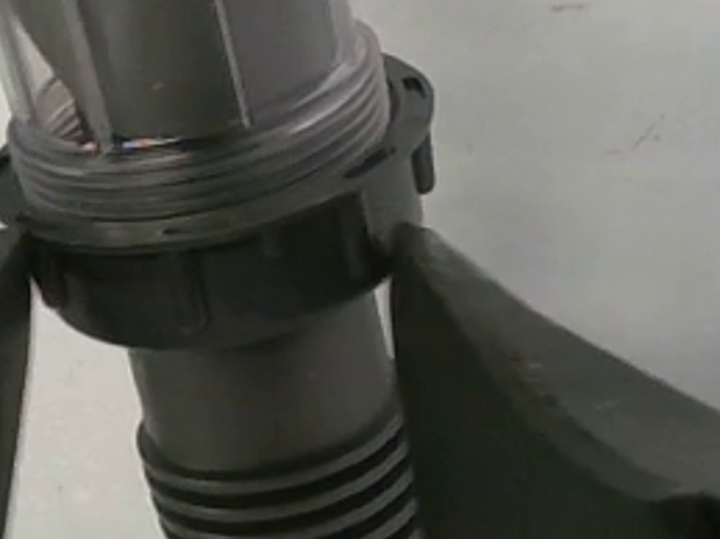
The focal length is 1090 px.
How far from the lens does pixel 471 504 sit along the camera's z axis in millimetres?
111

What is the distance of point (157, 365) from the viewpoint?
5.96 inches

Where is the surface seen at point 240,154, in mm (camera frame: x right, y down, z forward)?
(-15, -15, 137)

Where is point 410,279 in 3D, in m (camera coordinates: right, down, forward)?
(0.006, 0.001, 0.138)

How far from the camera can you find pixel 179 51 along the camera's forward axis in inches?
5.23

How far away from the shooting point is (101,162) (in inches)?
5.41

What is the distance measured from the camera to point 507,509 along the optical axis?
97 millimetres

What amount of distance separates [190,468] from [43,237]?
3.9 centimetres

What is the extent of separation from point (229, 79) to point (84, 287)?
0.115 ft

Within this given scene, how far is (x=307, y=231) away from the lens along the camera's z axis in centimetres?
14.0

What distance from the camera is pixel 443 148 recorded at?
29.4 cm

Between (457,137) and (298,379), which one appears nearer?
(298,379)

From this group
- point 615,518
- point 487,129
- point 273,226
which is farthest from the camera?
point 487,129

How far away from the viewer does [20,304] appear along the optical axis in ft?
0.444

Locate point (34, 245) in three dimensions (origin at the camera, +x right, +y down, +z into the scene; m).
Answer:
(-0.044, -0.003, 0.143)

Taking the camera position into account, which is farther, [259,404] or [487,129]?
[487,129]

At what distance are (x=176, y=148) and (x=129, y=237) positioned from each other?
1.3cm

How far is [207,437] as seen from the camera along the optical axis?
15.1 cm

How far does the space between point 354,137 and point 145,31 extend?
31mm

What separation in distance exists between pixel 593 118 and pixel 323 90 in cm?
16.1

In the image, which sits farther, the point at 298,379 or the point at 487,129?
the point at 487,129

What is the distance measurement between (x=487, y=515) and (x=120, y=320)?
0.205 ft

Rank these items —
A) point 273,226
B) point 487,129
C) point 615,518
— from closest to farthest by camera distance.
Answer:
point 615,518, point 273,226, point 487,129
